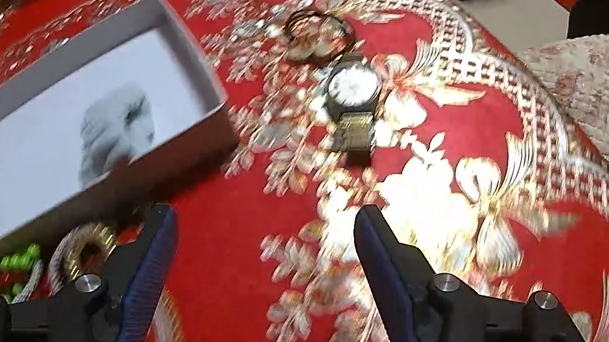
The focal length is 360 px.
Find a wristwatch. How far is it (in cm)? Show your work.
Position in the image: (352, 87)
Edges: (325, 98), (377, 106)
Size in the image = sqrt((377 - 325)^2 + (106 - 98)^2) = 53 px
Real size: about 3.3 cm
Distance from the camera = focal length * real size / size in the image = 360 * 3.3 / 53 = 22.4 cm
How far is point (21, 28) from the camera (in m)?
0.534
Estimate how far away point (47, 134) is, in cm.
28.8
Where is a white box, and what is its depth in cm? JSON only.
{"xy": [12, 152], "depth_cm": 28.7}
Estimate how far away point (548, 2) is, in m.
1.319
